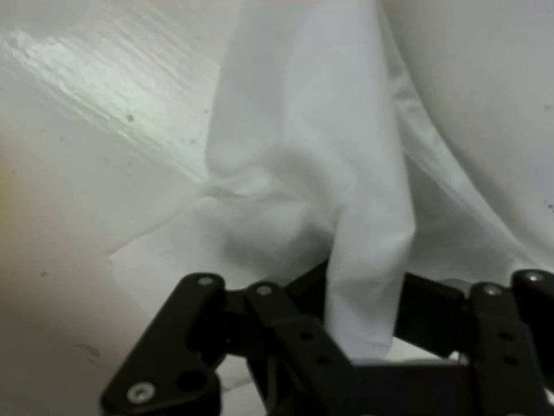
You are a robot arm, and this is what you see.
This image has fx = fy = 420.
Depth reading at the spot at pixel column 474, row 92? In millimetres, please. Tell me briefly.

Maybe 132 mm.

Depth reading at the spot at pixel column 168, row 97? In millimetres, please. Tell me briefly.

Maybe 137 mm.

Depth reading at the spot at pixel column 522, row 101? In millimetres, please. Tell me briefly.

Maybe 132 mm.

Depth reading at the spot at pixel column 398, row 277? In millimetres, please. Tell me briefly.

Maybe 140 mm.

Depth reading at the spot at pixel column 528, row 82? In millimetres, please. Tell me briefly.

Maybe 130 mm.

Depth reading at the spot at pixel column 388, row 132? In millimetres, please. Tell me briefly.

Maybe 134 mm.

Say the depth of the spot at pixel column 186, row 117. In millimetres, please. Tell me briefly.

Somewhere near 139 mm.

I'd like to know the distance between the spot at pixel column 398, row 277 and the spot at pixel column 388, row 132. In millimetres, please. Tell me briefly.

They're about 47 mm apart.

